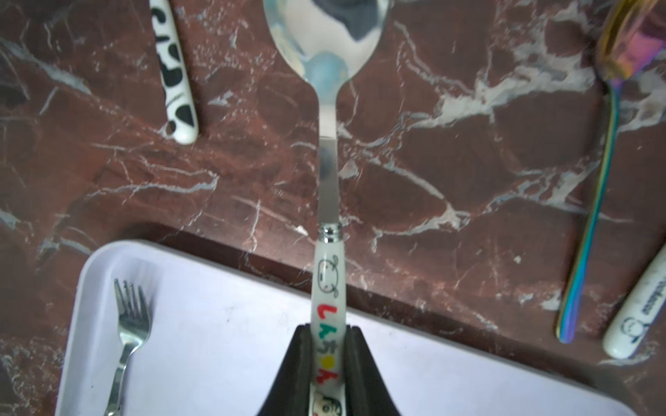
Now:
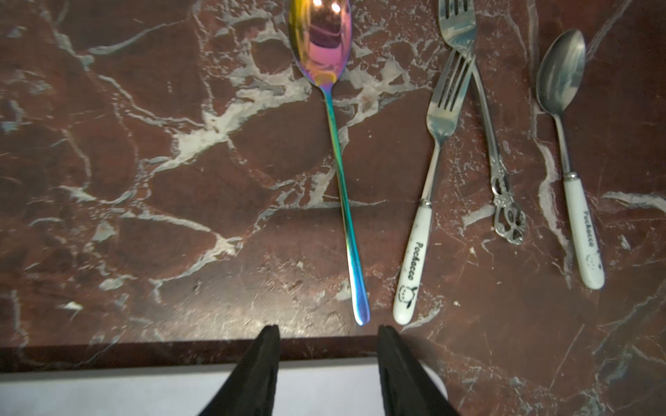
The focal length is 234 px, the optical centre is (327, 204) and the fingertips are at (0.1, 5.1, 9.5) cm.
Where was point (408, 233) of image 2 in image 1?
[646, 263]
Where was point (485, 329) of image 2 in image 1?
out of view
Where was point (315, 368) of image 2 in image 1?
[495, 361]
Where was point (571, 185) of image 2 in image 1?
out of view
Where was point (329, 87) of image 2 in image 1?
[619, 84]
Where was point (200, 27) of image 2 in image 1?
out of view
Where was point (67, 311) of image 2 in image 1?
[295, 234]
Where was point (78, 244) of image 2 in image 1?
[323, 175]
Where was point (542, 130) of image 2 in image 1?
out of view
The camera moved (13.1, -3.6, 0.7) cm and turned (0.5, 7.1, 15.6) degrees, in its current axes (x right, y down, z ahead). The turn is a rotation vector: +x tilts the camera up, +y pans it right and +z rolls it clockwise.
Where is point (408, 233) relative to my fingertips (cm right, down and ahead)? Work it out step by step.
Match in image 1: (646, 263)
Lens distortion: small
Without the rotation = (646, 263) rotated by (-0.5, -7.1, -15.6) degrees = (579, 185)
Shift in x = 579 − 408 = 171 px
Pixels from centre = 579 − 327 = 252 px
Depth = (focal length × move right − pixels from centre × move ahead) ÷ shift = (234 × 13.1 − 252 × 0.7) ÷ 171 = (3065.4 − 176.4) ÷ 171 = 2889 ÷ 171 = 16.9 cm
Right of the camera ≈ 5.9 cm
Down from the camera ≈ 1.9 cm
From the fingertips = (right, down, depth) − fingertips = (5.9, 1.9, 16.9) − (0.1, 5.1, 9.5) = (5.8, -3.2, 7.4) cm
If I closed now, would that point be between the fingertips? no
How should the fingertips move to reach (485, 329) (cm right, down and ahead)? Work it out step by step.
Match in image 1: out of view, so can't triangulate
Depth by eye ≈ 18.6 cm
Right of the camera ≈ 12.6 cm
Down from the camera ≈ 9.3 cm
From the fingertips = (right, down, depth) − fingertips = (12.6, 9.3, 18.6) − (0.1, 5.1, 9.5) = (12.5, 4.2, 9.1) cm
If I closed now, would that point be between the fingertips? no
